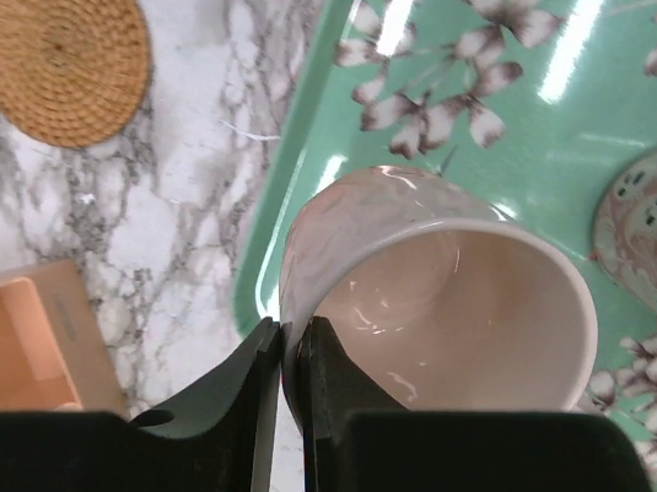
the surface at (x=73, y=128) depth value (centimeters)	28.2
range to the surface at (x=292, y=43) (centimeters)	26.5
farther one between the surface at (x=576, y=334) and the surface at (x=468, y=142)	surface at (x=468, y=142)
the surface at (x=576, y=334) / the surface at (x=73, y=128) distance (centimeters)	28.1
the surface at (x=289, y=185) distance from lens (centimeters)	27.9
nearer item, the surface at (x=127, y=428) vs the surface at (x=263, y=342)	surface at (x=127, y=428)
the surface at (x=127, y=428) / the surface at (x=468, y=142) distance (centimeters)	25.4
